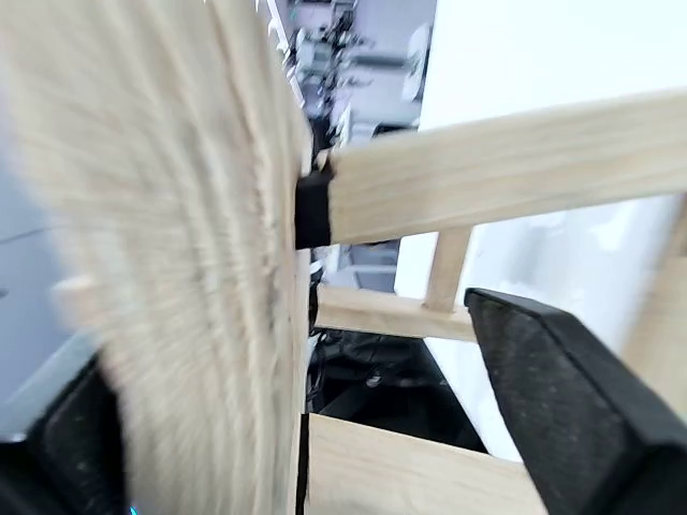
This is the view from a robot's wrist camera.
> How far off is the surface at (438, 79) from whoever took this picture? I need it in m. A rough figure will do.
0.59
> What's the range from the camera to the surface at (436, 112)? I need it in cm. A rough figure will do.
60
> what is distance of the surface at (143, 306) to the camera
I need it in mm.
73
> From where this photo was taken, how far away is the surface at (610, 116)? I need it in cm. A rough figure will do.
9
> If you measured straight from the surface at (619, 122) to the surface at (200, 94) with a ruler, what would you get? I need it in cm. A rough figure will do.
11
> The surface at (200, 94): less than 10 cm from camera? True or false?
true
